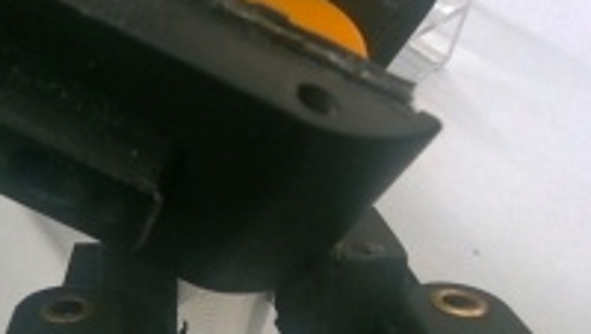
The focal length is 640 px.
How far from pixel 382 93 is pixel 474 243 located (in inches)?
6.40

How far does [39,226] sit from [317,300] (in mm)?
156

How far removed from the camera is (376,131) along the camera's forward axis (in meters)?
0.070

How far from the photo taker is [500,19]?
1.029 ft

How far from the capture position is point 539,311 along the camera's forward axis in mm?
212

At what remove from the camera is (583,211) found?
0.242 meters

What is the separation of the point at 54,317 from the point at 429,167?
195 millimetres

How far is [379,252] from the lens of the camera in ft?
0.268

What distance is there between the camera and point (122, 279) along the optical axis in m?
0.076

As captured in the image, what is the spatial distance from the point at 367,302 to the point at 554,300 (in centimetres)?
15.5

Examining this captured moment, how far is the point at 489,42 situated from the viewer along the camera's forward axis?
30.2 centimetres

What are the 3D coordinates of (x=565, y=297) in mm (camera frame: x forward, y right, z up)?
(217, 83, -41)

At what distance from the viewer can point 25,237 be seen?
0.206 metres

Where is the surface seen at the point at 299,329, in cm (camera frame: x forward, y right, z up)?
(8.7, 0.0, -2.2)

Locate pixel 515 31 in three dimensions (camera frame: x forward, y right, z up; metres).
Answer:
(0.309, 0.094, 0.059)

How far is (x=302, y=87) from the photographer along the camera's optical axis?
7.0cm

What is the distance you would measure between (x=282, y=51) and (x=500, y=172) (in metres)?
0.192
